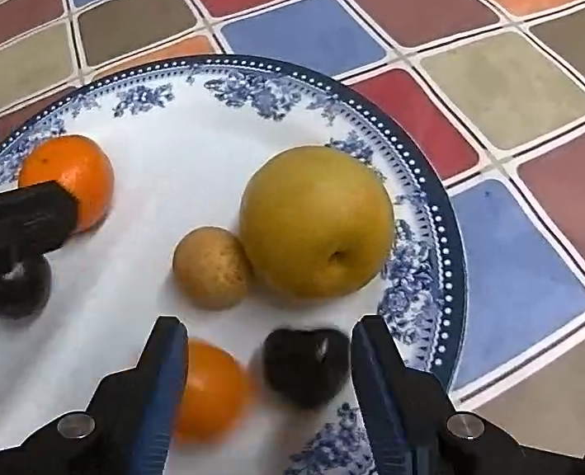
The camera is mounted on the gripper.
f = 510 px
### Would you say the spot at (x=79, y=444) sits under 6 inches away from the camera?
yes

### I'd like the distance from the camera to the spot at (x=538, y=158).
The distance between the lens and the spot at (x=538, y=158) is 7.9 inches.

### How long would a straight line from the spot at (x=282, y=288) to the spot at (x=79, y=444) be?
The straight-line distance between the spot at (x=282, y=288) and the spot at (x=79, y=444) is 3.7 inches.

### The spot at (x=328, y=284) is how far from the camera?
In camera coordinates, the spot at (x=328, y=284) has a depth of 6.1 inches.

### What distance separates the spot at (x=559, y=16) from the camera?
The image puts the spot at (x=559, y=16) at a depth of 9.8 inches.

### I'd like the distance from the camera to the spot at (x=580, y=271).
Relative to the camera, the spot at (x=580, y=271) sits at a depth of 6.8 inches.

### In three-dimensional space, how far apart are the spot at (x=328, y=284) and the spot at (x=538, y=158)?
A string stretched from the spot at (x=328, y=284) to the spot at (x=538, y=158) would measure 4.6 inches.

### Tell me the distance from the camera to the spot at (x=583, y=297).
Relative to the camera, the spot at (x=583, y=297) sits at a depth of 6.6 inches.

